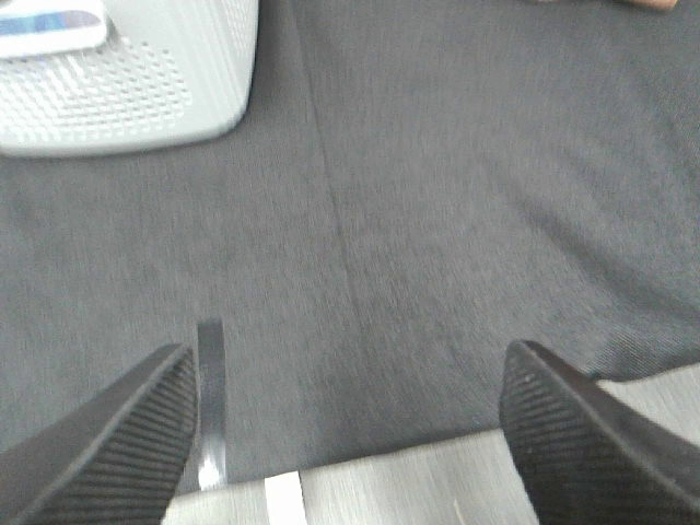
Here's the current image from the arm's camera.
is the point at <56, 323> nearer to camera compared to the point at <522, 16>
yes
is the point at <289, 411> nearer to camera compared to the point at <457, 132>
yes
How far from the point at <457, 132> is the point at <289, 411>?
approx. 25.8 cm
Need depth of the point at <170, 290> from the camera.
approx. 40.1 cm
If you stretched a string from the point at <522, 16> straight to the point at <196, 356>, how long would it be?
approx. 41.9 cm
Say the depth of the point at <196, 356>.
approx. 37.6 cm
